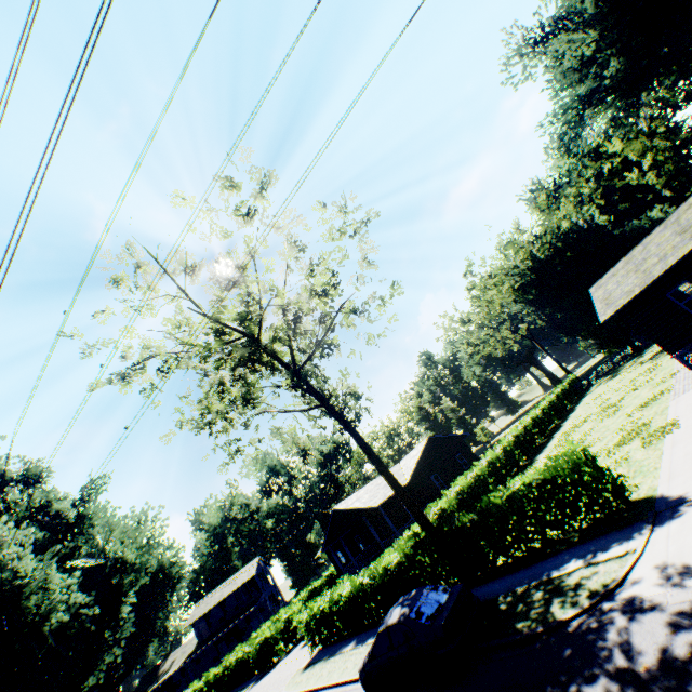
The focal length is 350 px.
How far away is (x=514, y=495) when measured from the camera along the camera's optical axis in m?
11.4

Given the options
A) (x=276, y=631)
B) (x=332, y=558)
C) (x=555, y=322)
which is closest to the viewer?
(x=276, y=631)

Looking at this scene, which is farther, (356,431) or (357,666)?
(356,431)

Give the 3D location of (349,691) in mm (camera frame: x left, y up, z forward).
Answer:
(-137, -12551, 12570)

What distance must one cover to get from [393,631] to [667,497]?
8204mm

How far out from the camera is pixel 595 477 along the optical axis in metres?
10.1

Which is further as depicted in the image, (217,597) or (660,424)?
(217,597)

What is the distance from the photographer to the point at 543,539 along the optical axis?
36.0 ft

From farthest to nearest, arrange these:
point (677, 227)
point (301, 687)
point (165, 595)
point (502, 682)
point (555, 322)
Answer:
point (165, 595)
point (555, 322)
point (677, 227)
point (301, 687)
point (502, 682)

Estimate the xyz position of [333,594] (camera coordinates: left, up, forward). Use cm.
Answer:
(72, -1443, 2012)

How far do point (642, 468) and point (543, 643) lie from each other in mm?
7454

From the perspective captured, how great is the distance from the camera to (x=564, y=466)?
10.3 m

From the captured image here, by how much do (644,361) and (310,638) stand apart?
33943mm

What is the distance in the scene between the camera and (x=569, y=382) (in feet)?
147

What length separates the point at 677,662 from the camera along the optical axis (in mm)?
5004

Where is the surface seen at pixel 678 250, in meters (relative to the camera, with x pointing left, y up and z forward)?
(-16.38, 4.71, 17.05)

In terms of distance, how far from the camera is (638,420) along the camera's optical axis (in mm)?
16766

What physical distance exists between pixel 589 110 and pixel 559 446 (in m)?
33.8

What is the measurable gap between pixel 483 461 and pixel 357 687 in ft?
57.5

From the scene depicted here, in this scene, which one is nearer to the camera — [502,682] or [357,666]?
[502,682]

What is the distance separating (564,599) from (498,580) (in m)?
4.05

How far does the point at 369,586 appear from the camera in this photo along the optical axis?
17.4 m

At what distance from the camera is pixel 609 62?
3266cm
